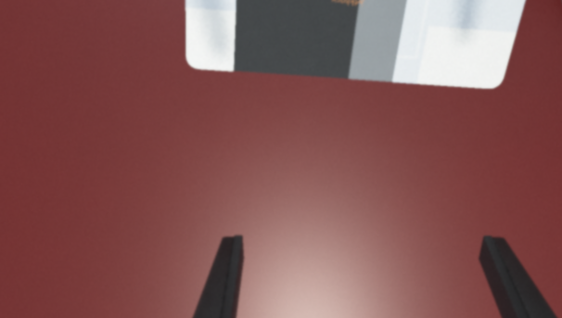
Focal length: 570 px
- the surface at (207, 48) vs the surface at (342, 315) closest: surface at (207, 48)
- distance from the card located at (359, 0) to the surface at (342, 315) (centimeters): 11.0
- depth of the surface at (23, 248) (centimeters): 18.1
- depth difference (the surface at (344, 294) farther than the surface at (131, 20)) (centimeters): 4.9
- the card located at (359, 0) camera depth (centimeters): 14.2
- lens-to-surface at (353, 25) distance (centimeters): 14.5
